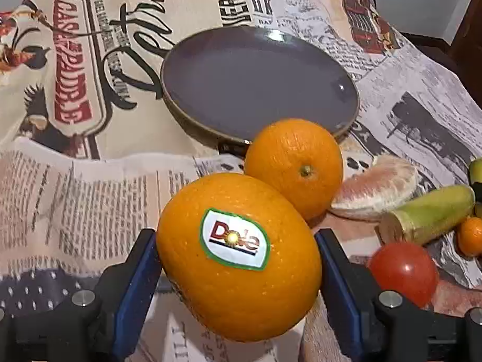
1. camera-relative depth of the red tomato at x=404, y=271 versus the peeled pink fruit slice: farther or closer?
Closer.
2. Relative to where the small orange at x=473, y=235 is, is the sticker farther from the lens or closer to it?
Closer.
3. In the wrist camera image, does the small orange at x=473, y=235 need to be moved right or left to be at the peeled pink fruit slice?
Left.
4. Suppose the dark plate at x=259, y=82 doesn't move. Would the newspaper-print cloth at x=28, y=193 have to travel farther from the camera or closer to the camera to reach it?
Farther.
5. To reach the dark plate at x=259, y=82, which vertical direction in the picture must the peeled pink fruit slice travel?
Up.
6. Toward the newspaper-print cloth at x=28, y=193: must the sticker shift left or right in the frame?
Left.
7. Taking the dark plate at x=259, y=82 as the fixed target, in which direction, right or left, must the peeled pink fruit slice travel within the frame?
Left.
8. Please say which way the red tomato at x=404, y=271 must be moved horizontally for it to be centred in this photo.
Left.
